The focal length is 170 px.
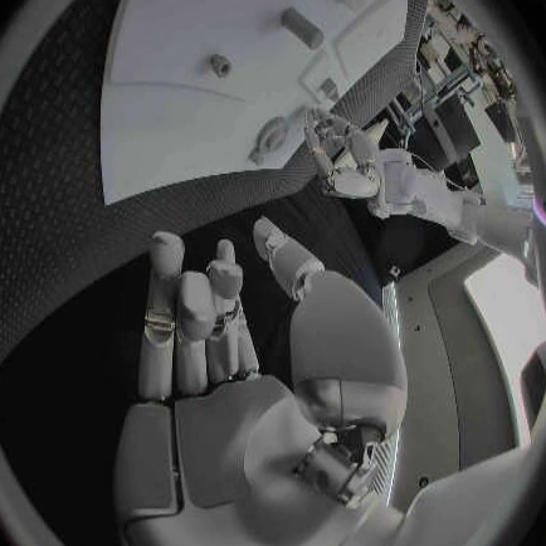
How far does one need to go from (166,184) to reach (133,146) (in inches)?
2.95

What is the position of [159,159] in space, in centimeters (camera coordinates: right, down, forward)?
(-11.9, -9.9, 13.8)

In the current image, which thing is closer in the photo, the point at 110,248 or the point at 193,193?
the point at 110,248

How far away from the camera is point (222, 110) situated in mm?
148

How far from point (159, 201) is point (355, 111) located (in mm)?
527

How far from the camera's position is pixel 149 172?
0.141 m

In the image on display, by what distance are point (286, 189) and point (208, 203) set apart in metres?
0.385

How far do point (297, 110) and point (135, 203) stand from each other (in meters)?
0.273

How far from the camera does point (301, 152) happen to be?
41.8 centimetres

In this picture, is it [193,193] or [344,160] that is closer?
[193,193]

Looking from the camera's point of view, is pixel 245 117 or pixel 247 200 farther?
pixel 247 200

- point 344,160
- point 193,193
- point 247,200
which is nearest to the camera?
point 193,193

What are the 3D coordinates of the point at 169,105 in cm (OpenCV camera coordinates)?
(-8.7, -11.8, 10.0)

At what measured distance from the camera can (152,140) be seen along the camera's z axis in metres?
0.115

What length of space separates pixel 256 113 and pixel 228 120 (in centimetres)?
4.4

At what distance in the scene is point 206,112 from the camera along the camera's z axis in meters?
0.137

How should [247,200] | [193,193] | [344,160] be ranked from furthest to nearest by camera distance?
[344,160] > [247,200] > [193,193]

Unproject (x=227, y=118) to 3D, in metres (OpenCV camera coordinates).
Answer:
(-0.052, -0.148, 0.164)

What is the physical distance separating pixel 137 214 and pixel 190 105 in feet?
0.462

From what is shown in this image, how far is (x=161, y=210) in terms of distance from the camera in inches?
8.49

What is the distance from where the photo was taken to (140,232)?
207 millimetres

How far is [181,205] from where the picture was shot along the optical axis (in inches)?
9.73

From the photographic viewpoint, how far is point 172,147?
0.142 m
